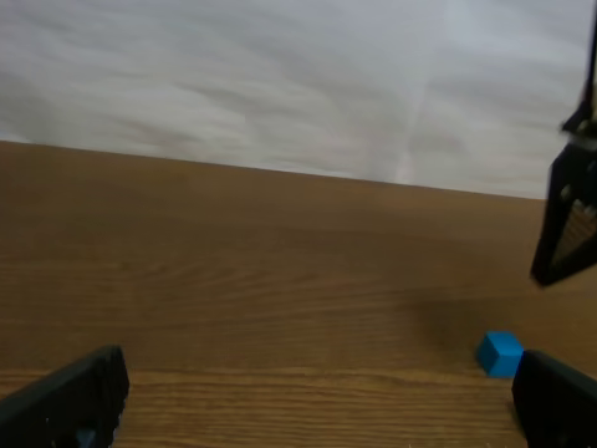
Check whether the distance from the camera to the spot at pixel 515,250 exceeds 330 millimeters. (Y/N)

Y.

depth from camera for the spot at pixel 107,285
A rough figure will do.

Roughly 364 millimeters.

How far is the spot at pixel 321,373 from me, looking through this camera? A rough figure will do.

Roughly 315 millimeters.

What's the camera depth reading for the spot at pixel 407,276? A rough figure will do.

Roughly 443 millimeters.

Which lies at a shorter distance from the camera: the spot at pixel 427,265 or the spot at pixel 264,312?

The spot at pixel 264,312.

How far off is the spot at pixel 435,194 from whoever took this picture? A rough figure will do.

Roughly 653 millimeters.

